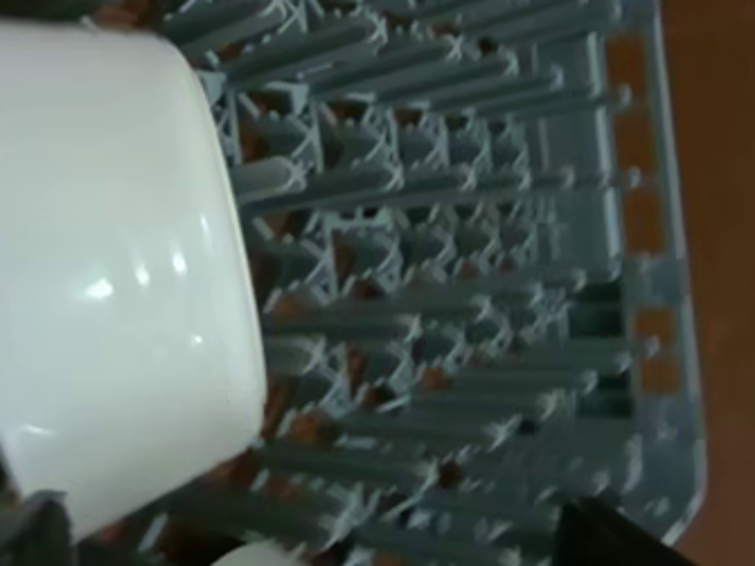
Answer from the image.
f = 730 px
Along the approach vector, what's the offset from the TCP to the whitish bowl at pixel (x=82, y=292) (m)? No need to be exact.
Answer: about 0.05 m
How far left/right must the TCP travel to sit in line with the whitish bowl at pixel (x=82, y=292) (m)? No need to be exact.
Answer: 0.04 m to the left
